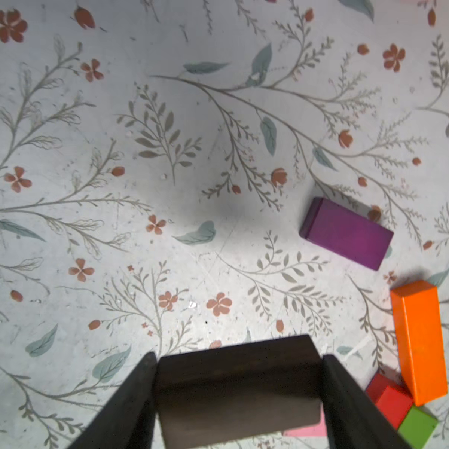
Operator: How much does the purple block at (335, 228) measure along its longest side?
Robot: 6.1 cm
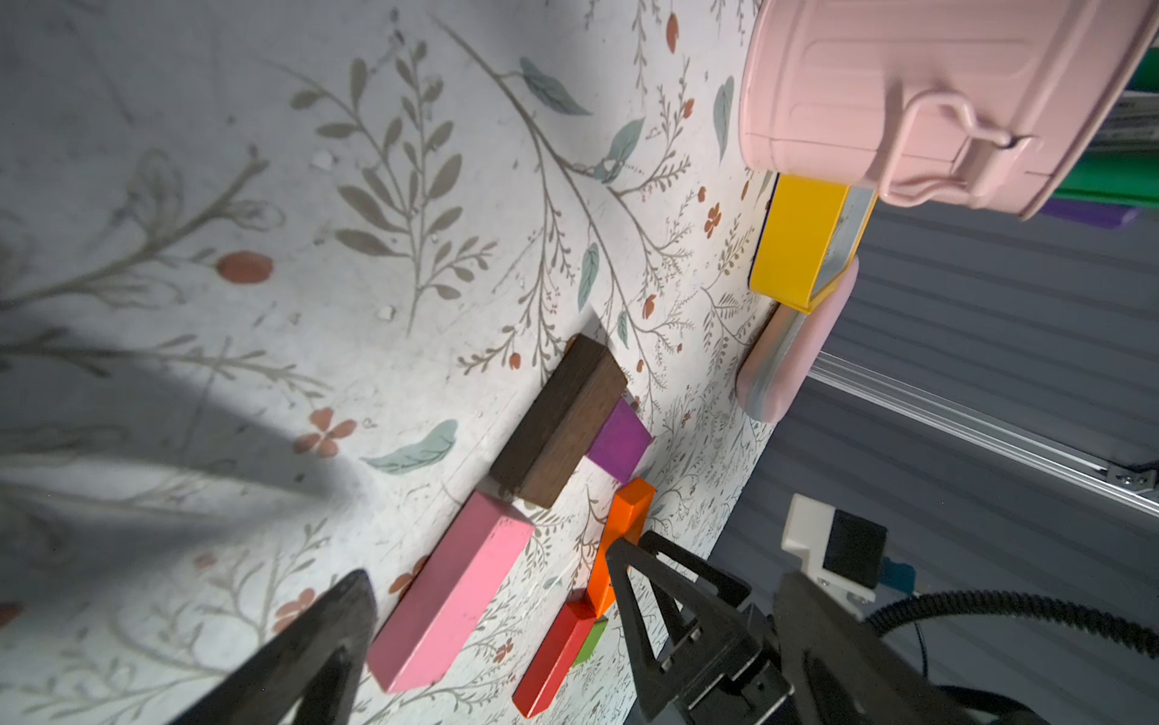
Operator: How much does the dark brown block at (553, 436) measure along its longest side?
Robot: 5.8 cm
